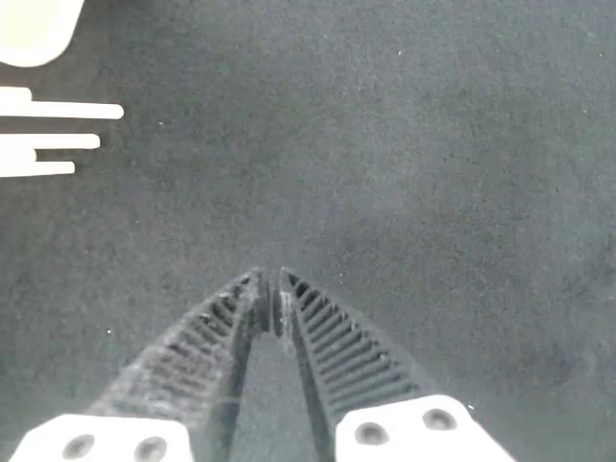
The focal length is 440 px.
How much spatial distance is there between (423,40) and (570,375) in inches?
6.67

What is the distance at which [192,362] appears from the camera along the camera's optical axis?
0.092 m

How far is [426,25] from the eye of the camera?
210mm

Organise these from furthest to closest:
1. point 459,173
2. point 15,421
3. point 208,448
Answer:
point 459,173, point 15,421, point 208,448

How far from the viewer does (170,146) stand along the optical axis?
0.185 metres

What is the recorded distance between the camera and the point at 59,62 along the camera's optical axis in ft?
0.598

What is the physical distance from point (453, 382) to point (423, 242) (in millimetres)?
62

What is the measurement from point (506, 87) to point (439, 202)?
6.8 centimetres

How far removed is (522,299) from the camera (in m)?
0.200

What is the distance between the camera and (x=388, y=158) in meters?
0.199

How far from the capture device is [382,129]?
0.658ft

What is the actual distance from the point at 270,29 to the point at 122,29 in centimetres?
6.4

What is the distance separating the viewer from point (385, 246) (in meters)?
0.194

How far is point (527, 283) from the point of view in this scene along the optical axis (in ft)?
0.662

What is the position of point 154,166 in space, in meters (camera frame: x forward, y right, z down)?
(0.183, -0.062, -0.024)

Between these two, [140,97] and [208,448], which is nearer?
[208,448]

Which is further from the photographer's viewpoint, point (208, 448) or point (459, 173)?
point (459, 173)

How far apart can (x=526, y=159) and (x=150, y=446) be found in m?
0.202

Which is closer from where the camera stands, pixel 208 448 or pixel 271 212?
pixel 208 448

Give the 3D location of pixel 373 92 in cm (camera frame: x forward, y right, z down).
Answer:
(20.2, 3.3, -6.1)

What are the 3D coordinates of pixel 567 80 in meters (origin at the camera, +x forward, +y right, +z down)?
(0.218, 0.132, -0.072)

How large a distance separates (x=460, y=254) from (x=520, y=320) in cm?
4.0

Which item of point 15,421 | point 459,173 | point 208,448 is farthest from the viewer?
point 459,173
